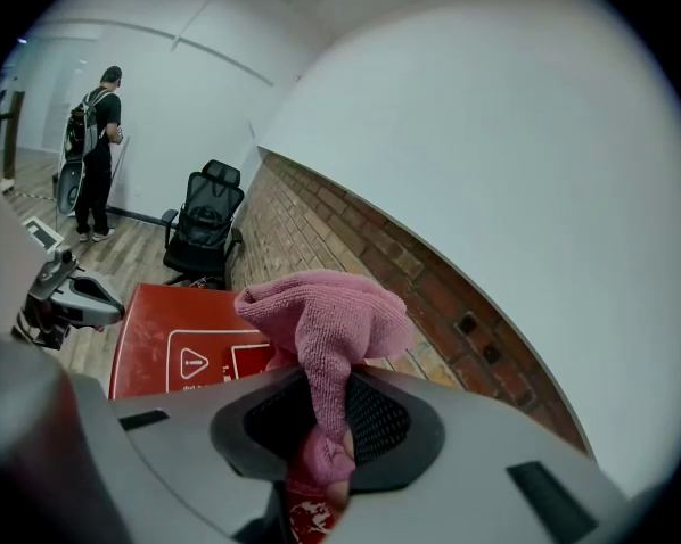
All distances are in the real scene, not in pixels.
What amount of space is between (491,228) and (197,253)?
167.0 centimetres

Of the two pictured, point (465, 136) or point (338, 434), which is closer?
point (338, 434)

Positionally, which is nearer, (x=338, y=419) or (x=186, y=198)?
(x=338, y=419)

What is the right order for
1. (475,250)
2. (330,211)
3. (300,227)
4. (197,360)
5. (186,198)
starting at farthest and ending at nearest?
(186,198) → (300,227) → (330,211) → (475,250) → (197,360)

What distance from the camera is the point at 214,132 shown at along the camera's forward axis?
1206 millimetres

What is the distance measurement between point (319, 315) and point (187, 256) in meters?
1.53

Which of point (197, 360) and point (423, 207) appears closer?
point (197, 360)

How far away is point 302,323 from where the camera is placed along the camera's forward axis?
0.08 m

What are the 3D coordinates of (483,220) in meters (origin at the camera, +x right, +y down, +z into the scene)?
(0.212, -0.077, 0.209)

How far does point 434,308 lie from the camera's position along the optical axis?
35.6cm

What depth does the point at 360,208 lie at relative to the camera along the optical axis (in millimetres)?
557

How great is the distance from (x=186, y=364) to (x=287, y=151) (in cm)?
101.6

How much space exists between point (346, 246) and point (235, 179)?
4.398 feet

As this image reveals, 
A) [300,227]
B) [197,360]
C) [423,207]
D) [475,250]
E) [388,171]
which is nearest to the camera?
[197,360]

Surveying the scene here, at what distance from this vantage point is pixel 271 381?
70 mm

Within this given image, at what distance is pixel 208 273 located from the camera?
1.12 meters

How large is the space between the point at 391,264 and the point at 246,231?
1330 millimetres

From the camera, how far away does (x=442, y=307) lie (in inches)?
13.56

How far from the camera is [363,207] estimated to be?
1.797 ft

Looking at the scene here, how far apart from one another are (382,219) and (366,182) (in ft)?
0.46

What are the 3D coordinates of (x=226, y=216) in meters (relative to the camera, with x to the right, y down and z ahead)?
(-1.006, -0.492, 1.311)

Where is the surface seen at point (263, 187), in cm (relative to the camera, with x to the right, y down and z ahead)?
(-64.4, -71.9, 129.2)

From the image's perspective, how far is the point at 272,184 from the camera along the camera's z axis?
116.0cm
